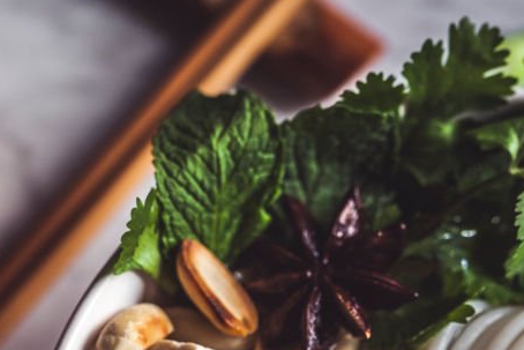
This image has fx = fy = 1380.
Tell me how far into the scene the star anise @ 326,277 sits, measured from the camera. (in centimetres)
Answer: 25.4 centimetres
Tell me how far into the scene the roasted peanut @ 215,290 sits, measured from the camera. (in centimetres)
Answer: 24.4 centimetres
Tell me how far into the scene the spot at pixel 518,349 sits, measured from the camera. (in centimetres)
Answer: 25.8 centimetres
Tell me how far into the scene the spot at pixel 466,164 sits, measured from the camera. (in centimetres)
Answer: 26.2 centimetres
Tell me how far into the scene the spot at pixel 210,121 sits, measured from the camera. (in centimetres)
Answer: 25.0 centimetres
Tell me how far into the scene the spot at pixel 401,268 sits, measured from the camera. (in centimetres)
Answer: 26.3 centimetres
